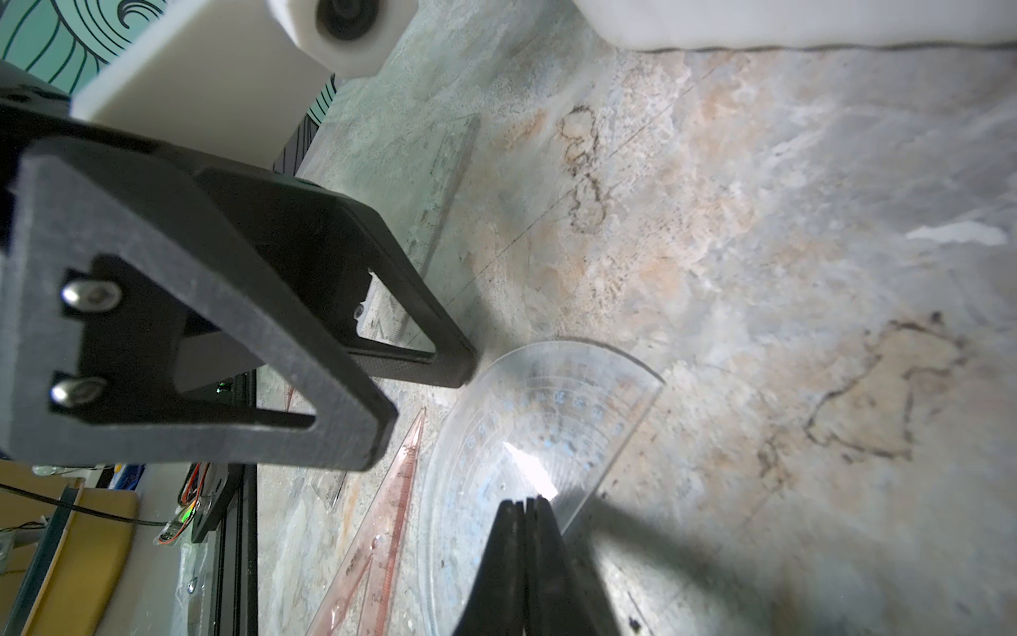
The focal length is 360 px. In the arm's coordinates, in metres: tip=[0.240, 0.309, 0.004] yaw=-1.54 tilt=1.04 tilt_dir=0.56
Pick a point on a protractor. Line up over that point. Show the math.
Protractor: pixel (523, 419)
Spot straight below the gripper: (535, 515)
Offset right in the picture: about -0.003 m
Offset up in the picture: about 0.024 m
Picture right, in the arm's axes = (cos(yaw), sin(yaw)) = (cos(-1.54), sin(-1.54)) = (0.031, -1.000)
Picture up, in the arm's axes = (-sin(yaw), cos(yaw)) = (1.000, 0.031)
Move = offset right * picture right + offset up * picture up = -0.003 * (0.031, -1.000) + 0.024 * (1.000, 0.031) = (0.024, 0.004) m
Target = tip + move = (0.240, 0.309) + (0.024, 0.004) = (0.264, 0.313) m
Distance to move = sqrt(0.024^2 + 0.004^2) = 0.024 m
Lined up before the move (within 0.02 m)? 0.024 >= 0.02, so no
